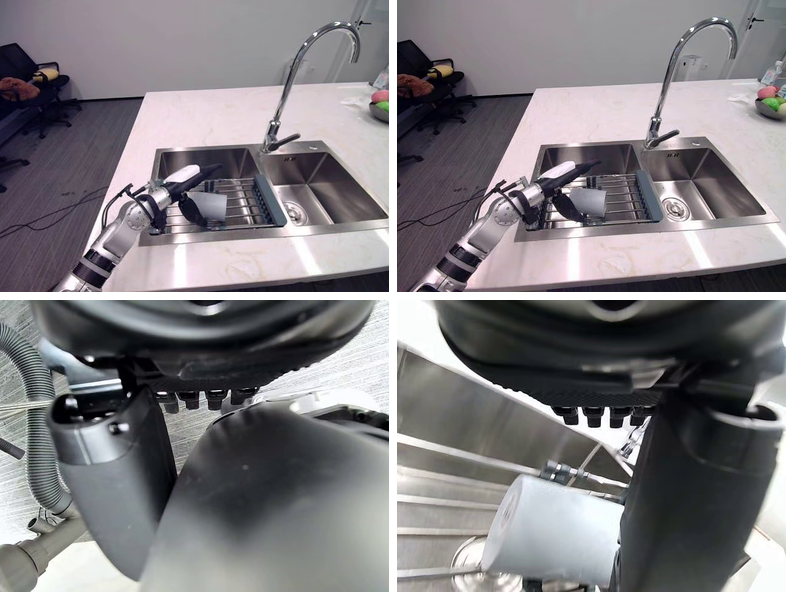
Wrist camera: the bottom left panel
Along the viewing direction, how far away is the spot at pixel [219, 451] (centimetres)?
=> 9.0 cm from the camera.
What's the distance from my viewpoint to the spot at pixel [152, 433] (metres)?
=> 0.064 m or so.
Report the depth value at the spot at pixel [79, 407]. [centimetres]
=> I'd estimate 5.7 cm.
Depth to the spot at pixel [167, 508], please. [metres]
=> Approximately 0.067 m.
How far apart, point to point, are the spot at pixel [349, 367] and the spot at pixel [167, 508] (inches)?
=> That's roughly 28.5 in.
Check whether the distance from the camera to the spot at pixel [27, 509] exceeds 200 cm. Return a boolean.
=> False
